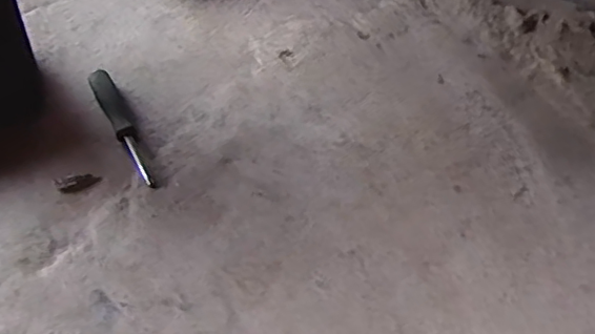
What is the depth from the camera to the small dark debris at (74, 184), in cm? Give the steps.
Edges: (56, 187), (101, 178)
Physical size across the view ≈ 4.6 cm
Size in pixels = sqrt((101 - 56)^2 + (187 - 178)^2) = 46 px
Focal length ≈ 610 px
Depth = focal length * physical size / size in pixels = 610 * 4.6 / 46 = 61.0 cm
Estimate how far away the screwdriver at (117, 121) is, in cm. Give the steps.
Edges: (93, 71), (156, 186)
Physical size across the view ≈ 13.4 cm
Size in pixels = sqrt((156 - 93)^2 + (186 - 71)^2) = 131 px
Depth = focal length * physical size / size in pixels = 610 * 13.4 / 131 = 62.4 cm
